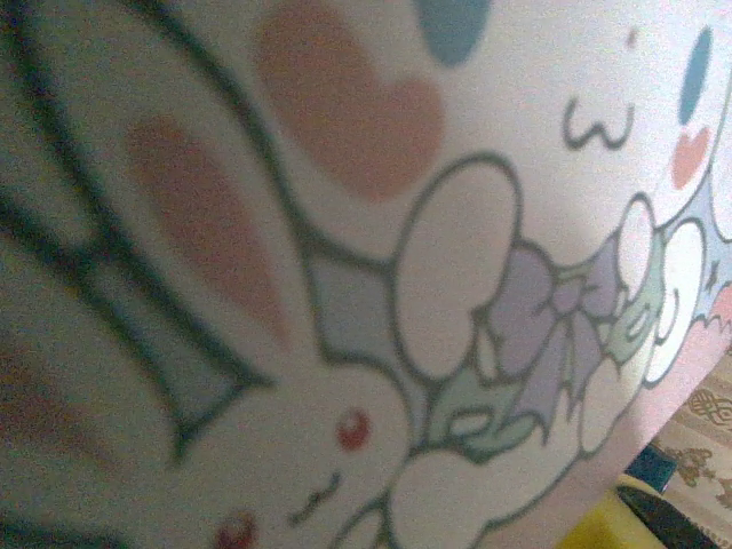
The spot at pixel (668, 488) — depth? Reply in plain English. 0.520 meters or so.
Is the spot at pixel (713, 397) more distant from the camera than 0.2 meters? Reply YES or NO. YES.
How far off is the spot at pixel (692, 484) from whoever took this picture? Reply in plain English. Roughly 0.507 meters from the viewpoint.
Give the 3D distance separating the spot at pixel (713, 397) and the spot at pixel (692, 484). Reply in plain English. It comes to 0.102 meters.
